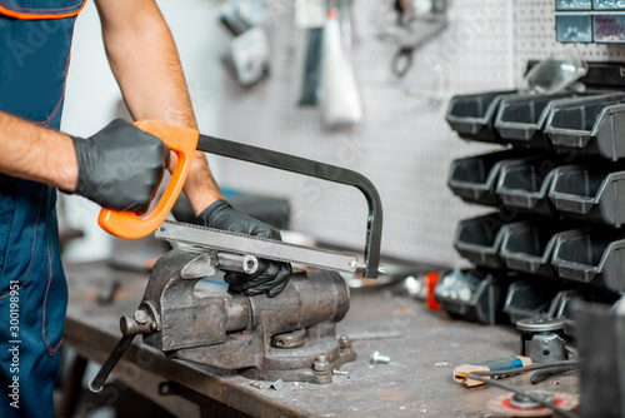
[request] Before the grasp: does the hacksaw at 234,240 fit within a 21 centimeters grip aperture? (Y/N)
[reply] Y
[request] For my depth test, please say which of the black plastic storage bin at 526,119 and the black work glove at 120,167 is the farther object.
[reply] The farther one is the black plastic storage bin.
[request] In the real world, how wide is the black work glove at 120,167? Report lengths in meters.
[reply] I'd put it at 0.110 meters.
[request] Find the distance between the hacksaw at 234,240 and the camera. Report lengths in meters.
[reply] Approximately 1.619 meters.
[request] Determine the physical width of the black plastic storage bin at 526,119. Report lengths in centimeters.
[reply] I'd say 9.5 centimeters.
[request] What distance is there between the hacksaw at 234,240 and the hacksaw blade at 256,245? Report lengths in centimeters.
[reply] They're about 3.2 centimeters apart.
